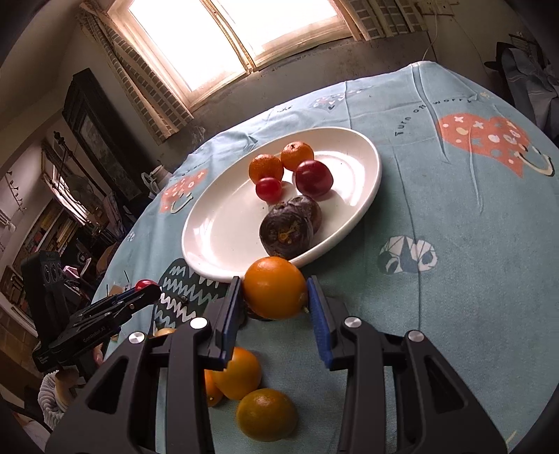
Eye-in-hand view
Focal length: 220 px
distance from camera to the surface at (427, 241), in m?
0.132
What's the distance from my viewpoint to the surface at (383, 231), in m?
0.162
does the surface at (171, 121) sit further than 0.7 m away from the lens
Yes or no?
Yes.
